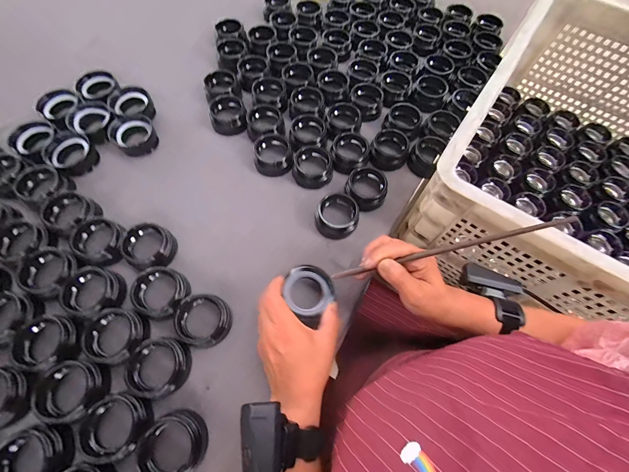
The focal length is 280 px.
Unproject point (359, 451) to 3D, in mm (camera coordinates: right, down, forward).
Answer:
(37, 174, 231)

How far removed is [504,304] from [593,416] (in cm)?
18.0

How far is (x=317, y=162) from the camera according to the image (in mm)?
492

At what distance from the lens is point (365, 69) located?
0.595 metres

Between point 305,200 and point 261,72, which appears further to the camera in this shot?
point 261,72

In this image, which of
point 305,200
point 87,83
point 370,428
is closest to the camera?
point 370,428

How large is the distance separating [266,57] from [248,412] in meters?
0.612

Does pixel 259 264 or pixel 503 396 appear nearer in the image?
pixel 503 396

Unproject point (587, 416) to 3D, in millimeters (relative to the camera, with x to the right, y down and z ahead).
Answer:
(170, 113, 178)

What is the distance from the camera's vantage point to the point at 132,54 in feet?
2.302

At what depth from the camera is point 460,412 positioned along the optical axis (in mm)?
209

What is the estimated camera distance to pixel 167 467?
1.025 feet

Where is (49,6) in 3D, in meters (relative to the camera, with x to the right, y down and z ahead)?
(-0.623, -0.539, 0.670)

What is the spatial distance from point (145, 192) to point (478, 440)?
1.715ft

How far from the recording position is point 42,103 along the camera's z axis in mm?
489

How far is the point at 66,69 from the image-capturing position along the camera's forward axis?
0.691 meters

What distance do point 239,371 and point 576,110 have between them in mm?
905

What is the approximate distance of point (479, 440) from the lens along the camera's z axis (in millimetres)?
189

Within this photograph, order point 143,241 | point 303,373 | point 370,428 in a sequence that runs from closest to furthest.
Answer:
1. point 370,428
2. point 303,373
3. point 143,241

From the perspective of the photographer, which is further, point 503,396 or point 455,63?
point 455,63

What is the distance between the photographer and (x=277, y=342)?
0.301m

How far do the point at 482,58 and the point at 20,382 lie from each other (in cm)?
94.1

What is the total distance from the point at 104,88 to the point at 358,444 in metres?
0.691
